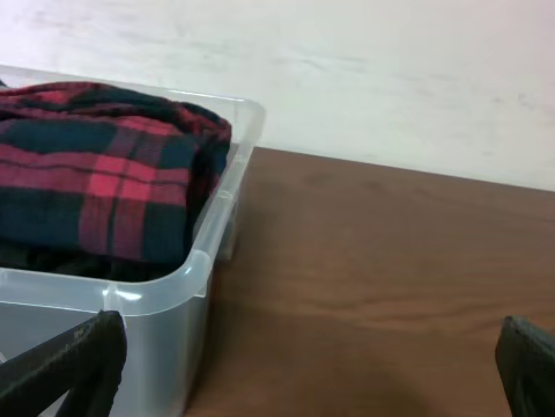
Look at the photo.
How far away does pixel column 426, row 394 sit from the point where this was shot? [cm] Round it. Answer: 27 cm
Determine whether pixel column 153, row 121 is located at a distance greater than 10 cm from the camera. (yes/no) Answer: Yes
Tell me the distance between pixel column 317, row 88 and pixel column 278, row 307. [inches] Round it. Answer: 14 in
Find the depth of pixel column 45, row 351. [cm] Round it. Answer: 8 cm
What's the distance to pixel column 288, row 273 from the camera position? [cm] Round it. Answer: 37 cm
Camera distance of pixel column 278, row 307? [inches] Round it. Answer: 13 in
